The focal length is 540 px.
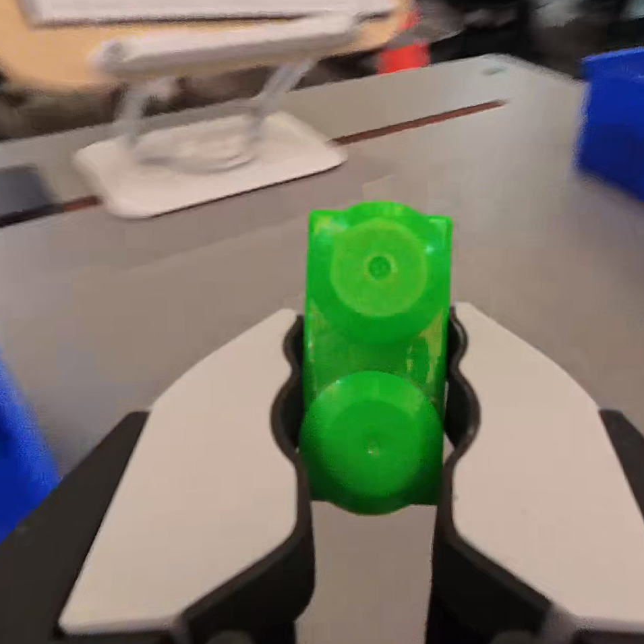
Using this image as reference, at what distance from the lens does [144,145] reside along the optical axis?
22.63 inches

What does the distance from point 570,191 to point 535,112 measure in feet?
0.718

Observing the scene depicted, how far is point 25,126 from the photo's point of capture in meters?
2.524

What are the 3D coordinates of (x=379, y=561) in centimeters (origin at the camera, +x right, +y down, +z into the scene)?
(2.7, 11.0, 23.9)

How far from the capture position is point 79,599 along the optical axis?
0.215ft

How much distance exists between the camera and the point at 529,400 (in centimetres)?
9.1

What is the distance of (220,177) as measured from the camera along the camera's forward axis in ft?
1.751

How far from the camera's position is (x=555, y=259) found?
0.422 metres

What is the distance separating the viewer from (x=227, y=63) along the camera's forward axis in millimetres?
427

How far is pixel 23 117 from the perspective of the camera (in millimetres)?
2586

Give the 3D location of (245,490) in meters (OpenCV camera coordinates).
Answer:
(-0.010, 0.025, 0.078)

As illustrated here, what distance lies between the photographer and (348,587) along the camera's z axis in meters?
0.230

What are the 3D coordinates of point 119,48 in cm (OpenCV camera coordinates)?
(-12.8, -17.5, 38.3)
